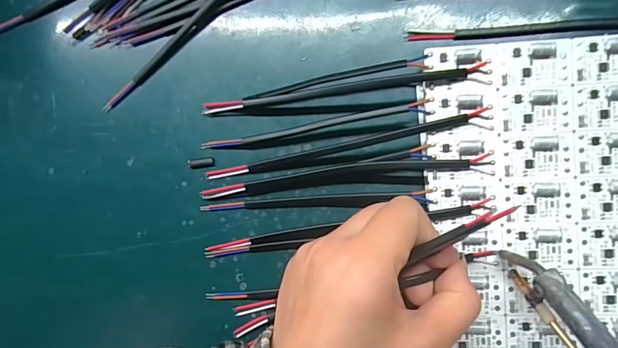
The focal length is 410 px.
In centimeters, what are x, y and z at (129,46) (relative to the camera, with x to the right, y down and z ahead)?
(-11.8, -8.4, 27.8)

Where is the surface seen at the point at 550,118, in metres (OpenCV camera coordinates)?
(0.135, -0.031, 0.222)

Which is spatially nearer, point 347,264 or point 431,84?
point 347,264

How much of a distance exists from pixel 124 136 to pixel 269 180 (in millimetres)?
103

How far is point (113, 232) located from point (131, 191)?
1.19 inches

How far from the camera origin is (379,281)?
0.171 m

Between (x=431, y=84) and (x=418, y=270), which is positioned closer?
(x=418, y=270)

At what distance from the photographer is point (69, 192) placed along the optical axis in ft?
0.918

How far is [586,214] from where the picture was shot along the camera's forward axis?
218 millimetres

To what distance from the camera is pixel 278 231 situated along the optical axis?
0.259 m

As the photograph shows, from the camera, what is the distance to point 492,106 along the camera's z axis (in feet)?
0.744

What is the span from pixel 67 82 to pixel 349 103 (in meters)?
0.192

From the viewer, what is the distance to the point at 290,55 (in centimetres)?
26.1

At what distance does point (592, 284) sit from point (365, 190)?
13.8 cm

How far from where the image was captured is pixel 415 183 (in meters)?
0.248

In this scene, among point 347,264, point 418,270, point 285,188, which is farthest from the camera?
point 285,188

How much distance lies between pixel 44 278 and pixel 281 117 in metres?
0.194

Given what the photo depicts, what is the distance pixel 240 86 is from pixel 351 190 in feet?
0.321

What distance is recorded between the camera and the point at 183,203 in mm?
269

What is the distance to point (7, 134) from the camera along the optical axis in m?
0.292

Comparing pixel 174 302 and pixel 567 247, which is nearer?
pixel 567 247

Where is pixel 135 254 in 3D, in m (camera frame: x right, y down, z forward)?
(-0.114, 0.054, 0.272)

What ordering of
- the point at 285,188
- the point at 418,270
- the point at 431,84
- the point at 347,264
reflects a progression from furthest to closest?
1. the point at 285,188
2. the point at 431,84
3. the point at 418,270
4. the point at 347,264
